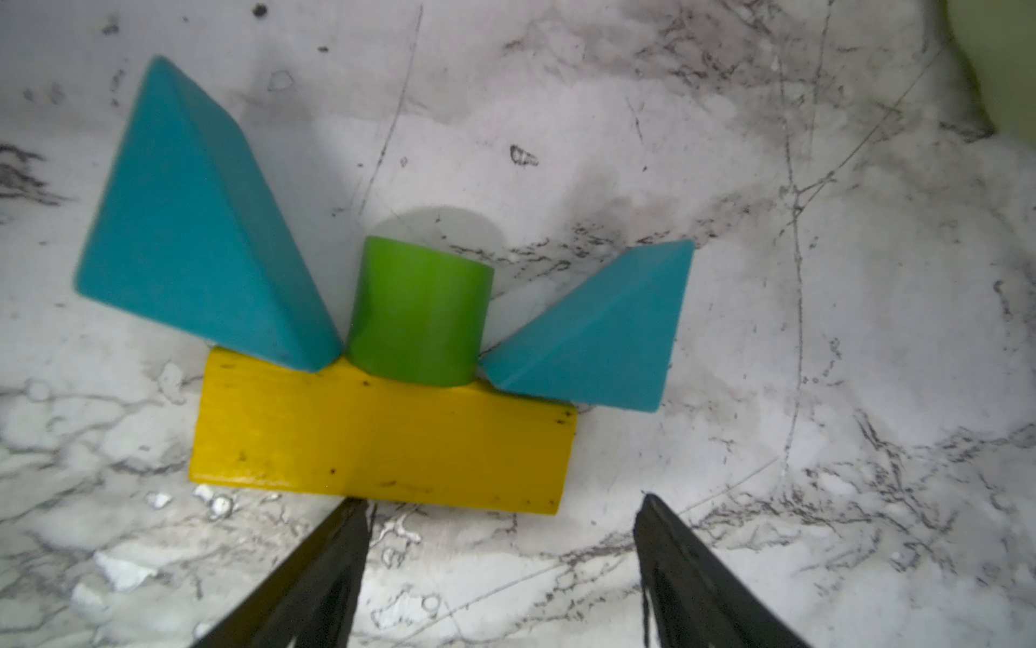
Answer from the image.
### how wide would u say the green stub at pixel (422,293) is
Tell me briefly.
Approximately 32 mm.

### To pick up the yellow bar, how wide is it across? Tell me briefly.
Just about 27 mm.

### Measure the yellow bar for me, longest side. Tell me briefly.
I'd put the yellow bar at 86 mm.

